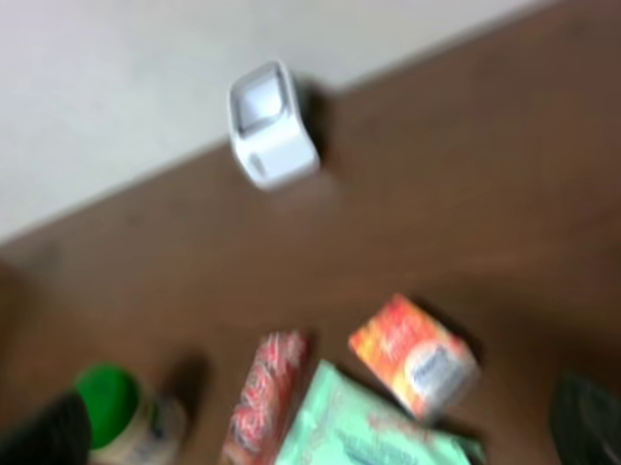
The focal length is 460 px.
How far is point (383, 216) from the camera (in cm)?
42.0
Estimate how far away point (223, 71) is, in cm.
61.0
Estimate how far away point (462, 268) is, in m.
0.344
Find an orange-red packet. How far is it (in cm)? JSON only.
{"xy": [420, 360], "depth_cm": 30.1}
